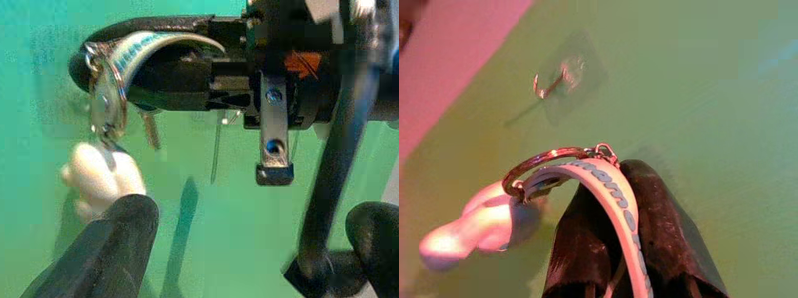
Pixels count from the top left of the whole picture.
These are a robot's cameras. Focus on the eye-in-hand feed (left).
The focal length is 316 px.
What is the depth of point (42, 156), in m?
0.176
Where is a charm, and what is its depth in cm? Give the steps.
Position in the image: (101, 176)
Opposite edges: (73, 188), (132, 158)
Size in the image = √((132 - 73)² + (188 - 158)²) = 66 px
True size ≈ 2.8 cm
Depth = focal length × true size / size in the image = 316 × 2.8 / 66 = 13.4 cm
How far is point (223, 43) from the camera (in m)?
0.129
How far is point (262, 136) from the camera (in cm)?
11.2
